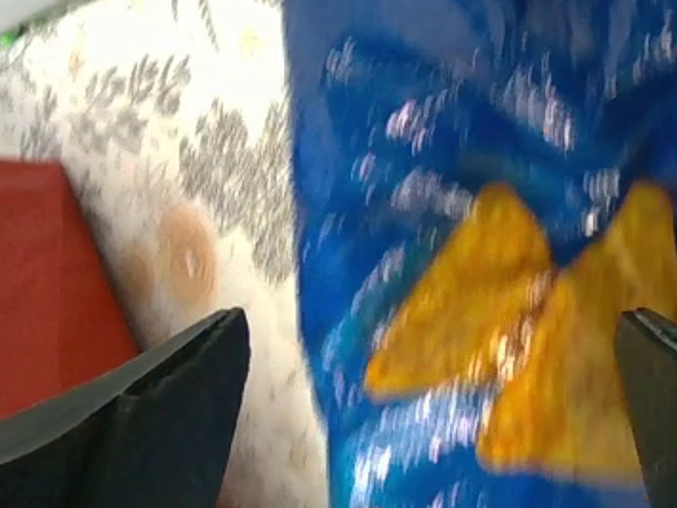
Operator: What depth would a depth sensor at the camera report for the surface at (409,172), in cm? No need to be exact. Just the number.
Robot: 16
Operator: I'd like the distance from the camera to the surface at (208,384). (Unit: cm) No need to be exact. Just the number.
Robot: 13
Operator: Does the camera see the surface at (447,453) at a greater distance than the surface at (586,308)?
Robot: yes
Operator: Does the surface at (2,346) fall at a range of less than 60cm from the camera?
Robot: yes
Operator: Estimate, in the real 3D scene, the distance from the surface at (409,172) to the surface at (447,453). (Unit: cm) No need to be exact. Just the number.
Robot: 7
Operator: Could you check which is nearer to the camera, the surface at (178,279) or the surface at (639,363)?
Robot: surface at (639,363)
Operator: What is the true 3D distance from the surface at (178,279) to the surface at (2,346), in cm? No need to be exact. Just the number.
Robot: 7
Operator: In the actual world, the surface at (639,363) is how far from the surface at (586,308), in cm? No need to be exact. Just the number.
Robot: 2
